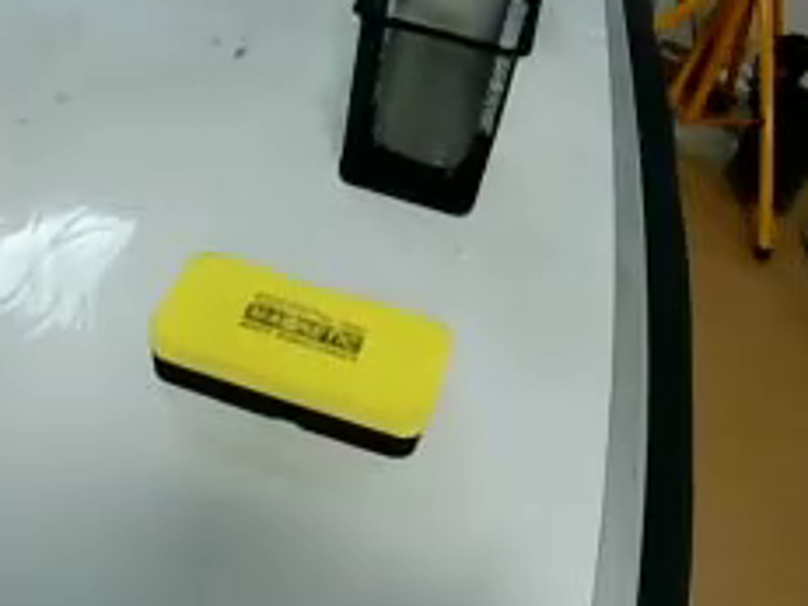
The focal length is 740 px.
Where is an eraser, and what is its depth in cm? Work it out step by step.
Location: (295, 352)
Edges: (158, 308), (439, 395)
Size in the image = √((439 − 158)² + (395 − 308)²) = 294 px
True size ≈ 11.1 cm
Distance = focal length × true size ÷ size in the image = 740 × 11.1 ÷ 294 = 27.9 cm
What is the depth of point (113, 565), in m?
0.239
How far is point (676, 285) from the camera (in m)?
0.352
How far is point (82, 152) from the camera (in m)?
0.369
